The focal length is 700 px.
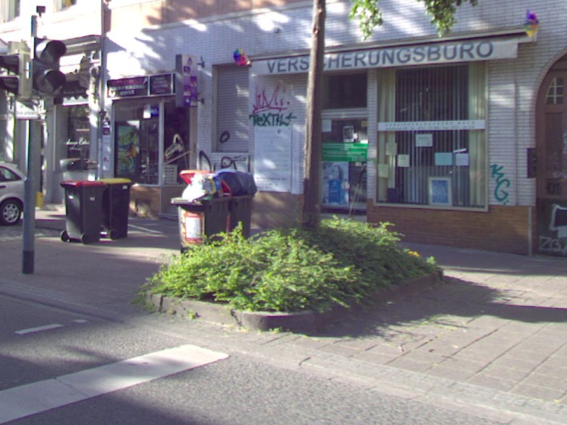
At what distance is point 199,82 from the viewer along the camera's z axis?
1525 centimetres

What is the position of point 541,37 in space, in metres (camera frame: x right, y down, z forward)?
(4.01, -2.72, 11.52)

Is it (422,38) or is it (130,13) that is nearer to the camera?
(422,38)

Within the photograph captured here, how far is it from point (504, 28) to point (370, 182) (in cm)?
344

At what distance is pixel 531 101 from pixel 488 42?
3.69 ft

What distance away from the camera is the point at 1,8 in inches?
770

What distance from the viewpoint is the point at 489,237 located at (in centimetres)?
1216

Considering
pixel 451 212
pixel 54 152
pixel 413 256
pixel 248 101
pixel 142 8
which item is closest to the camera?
pixel 413 256

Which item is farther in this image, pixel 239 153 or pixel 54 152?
pixel 54 152

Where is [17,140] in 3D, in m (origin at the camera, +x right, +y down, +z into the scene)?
(-7.69, -1.98, 19.19)

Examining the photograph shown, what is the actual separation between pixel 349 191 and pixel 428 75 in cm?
346

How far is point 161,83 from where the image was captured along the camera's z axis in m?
15.7

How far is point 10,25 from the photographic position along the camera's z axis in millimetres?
19532

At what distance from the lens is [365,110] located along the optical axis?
16131mm

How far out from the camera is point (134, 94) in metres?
16.3

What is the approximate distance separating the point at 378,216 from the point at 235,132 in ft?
12.3

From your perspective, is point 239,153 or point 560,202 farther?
point 239,153

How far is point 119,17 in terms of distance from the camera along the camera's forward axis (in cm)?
1669

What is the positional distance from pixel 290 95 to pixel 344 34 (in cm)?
160

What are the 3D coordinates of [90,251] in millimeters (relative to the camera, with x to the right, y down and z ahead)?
(-3140, 637, 11123)

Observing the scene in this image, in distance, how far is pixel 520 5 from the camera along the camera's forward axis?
11.6m

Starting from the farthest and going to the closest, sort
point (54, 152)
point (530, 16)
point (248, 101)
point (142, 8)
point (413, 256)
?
point (54, 152) → point (142, 8) → point (248, 101) → point (530, 16) → point (413, 256)

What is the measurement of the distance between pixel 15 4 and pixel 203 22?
901cm
